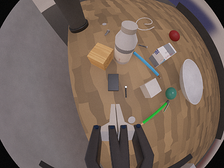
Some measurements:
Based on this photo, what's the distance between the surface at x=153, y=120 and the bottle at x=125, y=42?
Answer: 23.0 centimetres
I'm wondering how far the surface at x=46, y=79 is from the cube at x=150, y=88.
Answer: 55.1 centimetres
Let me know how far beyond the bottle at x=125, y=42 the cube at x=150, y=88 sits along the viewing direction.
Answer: 4.6 centimetres
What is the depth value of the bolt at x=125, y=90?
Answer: 21.1 centimetres
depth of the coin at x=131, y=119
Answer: 20.1 centimetres
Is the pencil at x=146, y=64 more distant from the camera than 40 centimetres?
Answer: no
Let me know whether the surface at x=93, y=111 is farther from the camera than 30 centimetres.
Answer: no
